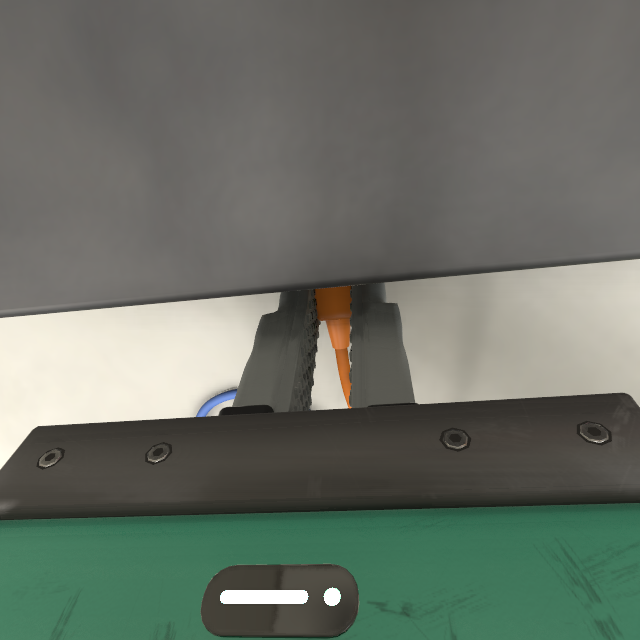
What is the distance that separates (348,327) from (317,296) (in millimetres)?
17

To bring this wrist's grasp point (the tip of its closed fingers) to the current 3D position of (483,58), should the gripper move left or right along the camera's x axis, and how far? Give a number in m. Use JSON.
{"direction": "right", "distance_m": 0.026}

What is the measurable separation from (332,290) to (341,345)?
0.02 metres

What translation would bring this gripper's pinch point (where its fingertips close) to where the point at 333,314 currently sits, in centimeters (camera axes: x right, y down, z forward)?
(-0.1, 0.9, -0.7)

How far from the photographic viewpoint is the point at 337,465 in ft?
0.23

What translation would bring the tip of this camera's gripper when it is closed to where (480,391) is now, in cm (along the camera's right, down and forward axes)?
(7.4, 4.7, 5.3)

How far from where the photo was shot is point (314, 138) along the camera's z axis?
9.4cm

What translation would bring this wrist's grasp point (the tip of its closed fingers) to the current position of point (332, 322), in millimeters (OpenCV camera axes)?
(-1, 12, -5)

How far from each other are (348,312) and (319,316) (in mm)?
11

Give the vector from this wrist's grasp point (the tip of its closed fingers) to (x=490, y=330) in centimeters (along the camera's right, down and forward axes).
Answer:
(7.5, 1.6, 4.2)

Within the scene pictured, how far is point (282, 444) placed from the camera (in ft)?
0.24

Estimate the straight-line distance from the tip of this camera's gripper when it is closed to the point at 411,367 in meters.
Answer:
0.07

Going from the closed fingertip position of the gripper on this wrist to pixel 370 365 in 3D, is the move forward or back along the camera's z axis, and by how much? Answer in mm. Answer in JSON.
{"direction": "back", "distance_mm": 57}

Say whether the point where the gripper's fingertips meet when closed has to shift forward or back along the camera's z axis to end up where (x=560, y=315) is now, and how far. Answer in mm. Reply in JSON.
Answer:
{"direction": "forward", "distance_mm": 37}

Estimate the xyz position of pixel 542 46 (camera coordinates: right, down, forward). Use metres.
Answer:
(0.043, -0.053, 0.085)

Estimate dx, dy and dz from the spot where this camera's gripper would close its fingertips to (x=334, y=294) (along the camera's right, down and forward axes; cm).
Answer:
(-0.1, 0.2, -1.0)

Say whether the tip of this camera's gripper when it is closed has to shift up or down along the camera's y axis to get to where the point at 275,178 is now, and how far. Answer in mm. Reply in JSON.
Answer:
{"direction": "up", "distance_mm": 20}

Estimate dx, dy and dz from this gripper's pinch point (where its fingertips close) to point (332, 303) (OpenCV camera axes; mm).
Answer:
(-1, 5, -9)

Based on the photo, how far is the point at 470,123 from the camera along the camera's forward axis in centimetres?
9.0

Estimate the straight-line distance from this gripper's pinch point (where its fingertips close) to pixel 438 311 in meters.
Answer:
0.07
